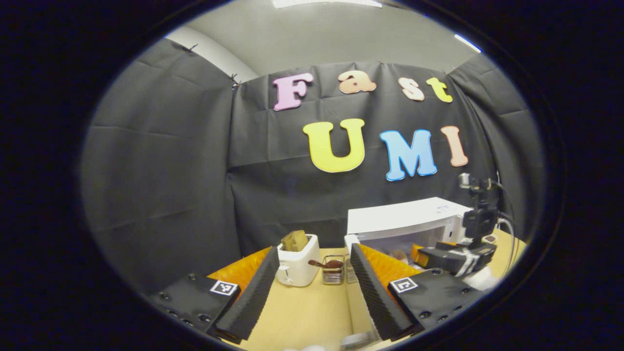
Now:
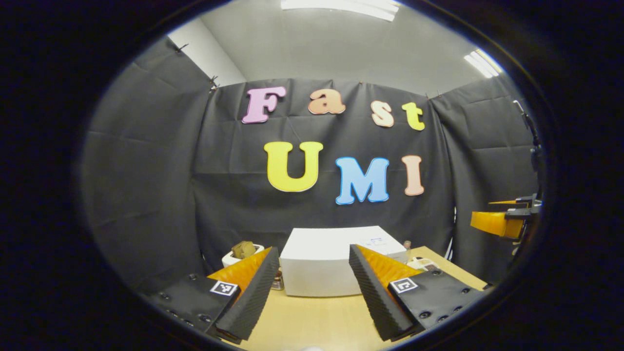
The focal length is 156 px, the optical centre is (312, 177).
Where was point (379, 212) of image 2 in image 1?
[431, 186]
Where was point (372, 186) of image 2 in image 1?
[419, 159]
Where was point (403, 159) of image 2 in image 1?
[442, 130]
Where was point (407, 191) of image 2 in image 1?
[453, 162]
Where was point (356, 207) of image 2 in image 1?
[408, 182]
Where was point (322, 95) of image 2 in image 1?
[350, 76]
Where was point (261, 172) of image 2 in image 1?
[304, 155]
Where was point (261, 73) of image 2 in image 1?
[276, 68]
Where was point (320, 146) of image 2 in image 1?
[361, 122]
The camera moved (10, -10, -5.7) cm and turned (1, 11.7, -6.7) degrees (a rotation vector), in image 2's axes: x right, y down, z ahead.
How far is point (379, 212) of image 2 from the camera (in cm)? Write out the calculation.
Match in image 1: (431, 186)
Lens distortion: too large to triangulate
Depth ~ 89.9 cm
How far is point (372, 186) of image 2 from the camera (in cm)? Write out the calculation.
Match in image 1: (419, 159)
Lens distortion: too large to triangulate
Depth ~ 90.5 cm
